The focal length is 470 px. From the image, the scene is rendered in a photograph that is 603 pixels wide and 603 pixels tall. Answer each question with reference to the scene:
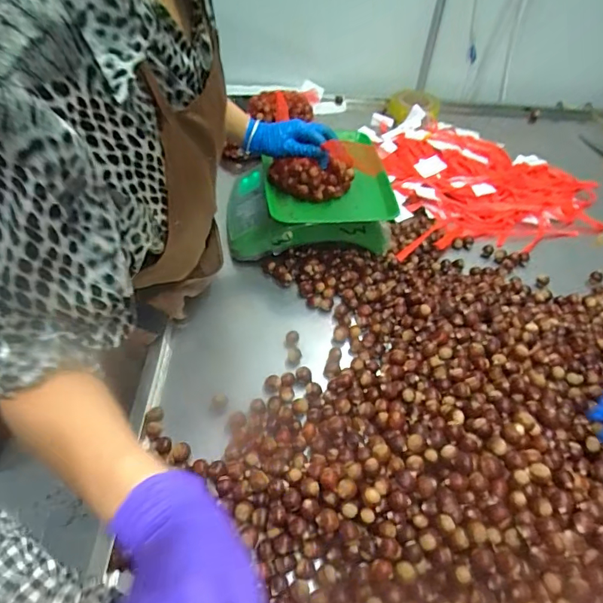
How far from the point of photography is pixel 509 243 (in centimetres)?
90.7

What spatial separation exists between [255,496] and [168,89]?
44.0 centimetres

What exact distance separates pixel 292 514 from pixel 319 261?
44.0cm

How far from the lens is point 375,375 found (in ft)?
2.183

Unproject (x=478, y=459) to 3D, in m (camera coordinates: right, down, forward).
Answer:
(0.200, 0.179, 0.529)

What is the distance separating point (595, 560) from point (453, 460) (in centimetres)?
15.9

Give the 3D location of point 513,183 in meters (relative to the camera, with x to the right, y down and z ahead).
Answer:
(0.456, -0.253, 1.004)

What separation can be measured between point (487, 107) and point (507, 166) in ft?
1.178

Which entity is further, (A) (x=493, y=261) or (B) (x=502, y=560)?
(A) (x=493, y=261)

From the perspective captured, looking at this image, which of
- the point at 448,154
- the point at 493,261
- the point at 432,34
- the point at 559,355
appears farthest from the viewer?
the point at 432,34

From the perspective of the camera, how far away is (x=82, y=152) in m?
0.340

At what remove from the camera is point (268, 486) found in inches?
21.19

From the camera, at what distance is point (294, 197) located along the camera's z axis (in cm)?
80.4

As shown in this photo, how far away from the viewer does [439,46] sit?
1.195m

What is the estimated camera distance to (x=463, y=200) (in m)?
0.967

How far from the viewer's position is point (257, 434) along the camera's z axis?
1.956ft

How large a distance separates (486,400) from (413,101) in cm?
88.2

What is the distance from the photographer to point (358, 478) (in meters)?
0.549

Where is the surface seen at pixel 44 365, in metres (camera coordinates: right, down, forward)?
(-0.208, 0.052, 0.379)

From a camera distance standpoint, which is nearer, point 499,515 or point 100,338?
point 100,338

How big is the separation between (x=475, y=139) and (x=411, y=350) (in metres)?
0.712

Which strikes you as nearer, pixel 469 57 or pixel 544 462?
pixel 544 462

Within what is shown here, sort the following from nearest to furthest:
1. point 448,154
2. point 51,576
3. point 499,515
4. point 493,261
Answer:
point 51,576 → point 499,515 → point 493,261 → point 448,154
